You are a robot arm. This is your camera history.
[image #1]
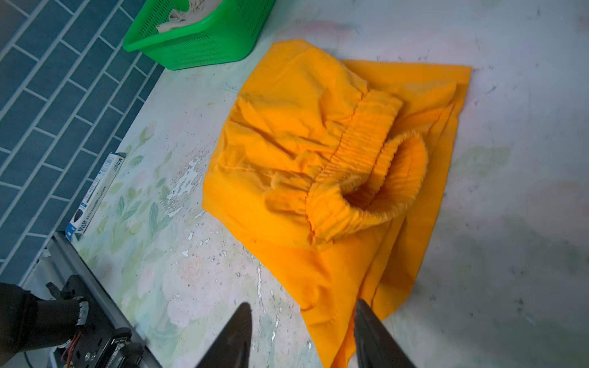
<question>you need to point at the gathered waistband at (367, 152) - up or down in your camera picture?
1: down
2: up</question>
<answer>2</answer>
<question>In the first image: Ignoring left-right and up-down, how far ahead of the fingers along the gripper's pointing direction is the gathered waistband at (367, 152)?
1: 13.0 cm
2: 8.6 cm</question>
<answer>1</answer>
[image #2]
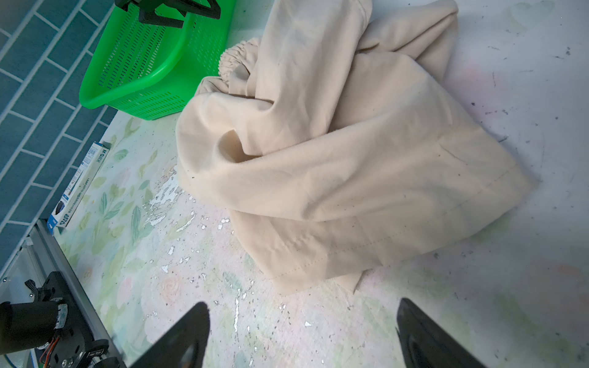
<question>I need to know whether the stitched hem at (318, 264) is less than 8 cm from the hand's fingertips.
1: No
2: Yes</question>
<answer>1</answer>
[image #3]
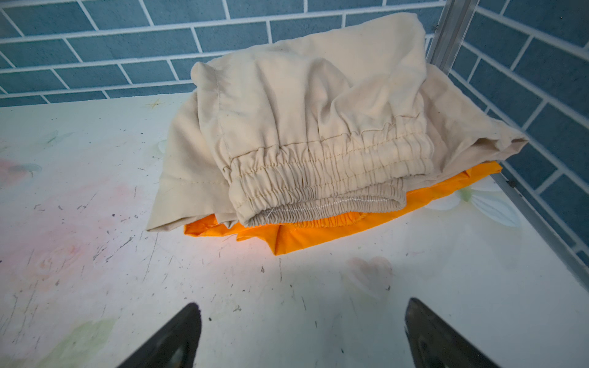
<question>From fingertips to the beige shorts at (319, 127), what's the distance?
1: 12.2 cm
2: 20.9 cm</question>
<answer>1</answer>
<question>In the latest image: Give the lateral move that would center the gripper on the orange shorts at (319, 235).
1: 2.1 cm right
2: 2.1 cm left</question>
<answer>1</answer>
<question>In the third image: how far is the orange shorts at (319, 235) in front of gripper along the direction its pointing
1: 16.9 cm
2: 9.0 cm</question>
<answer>2</answer>
